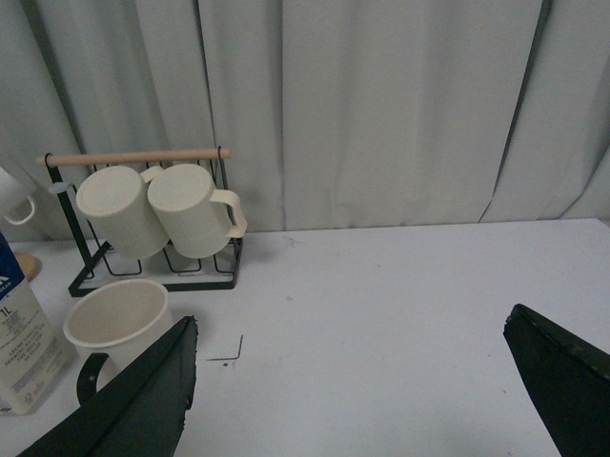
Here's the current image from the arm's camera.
What's the z-distance of the surface at (141, 295) from the camera? Reply in plain English.
The surface at (141, 295) sits about 40.7 cm away.
What's the z-distance of the surface at (496, 131) from the camera? Reply in plain English.
The surface at (496, 131) sits about 54.4 cm away.
What's the z-distance of the surface at (364, 292) from the camera? Reply in plain English.
The surface at (364, 292) sits about 51.5 cm away.
